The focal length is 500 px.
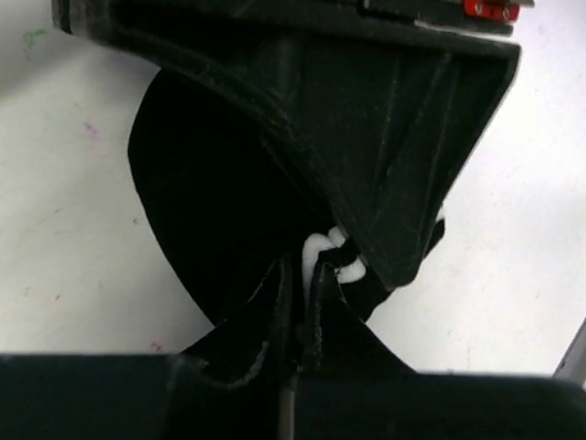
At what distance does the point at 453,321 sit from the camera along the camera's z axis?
193 millimetres

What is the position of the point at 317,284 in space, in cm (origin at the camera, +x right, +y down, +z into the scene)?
(0.6, 1.5, 11.8)

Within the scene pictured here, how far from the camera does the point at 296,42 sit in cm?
9.8

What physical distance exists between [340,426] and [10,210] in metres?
0.132

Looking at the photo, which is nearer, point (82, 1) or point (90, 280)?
point (82, 1)

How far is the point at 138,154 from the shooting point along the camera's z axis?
15.3cm

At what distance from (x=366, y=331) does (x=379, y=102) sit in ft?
0.179

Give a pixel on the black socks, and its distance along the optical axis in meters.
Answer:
[210, 223], 0.154 meters

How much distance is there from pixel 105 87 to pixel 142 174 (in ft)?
0.094

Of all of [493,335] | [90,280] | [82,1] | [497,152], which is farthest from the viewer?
[497,152]

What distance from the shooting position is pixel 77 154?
5.73 inches

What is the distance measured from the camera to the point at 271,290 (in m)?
0.115

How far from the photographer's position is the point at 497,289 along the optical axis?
0.206 meters

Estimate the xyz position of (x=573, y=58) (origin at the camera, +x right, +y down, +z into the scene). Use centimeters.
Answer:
(15.7, -9.0, 26.6)

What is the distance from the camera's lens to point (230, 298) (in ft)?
0.496

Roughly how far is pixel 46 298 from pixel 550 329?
7.82 inches

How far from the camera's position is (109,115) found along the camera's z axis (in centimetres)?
15.2

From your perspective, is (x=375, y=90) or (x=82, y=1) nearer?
(x=82, y=1)
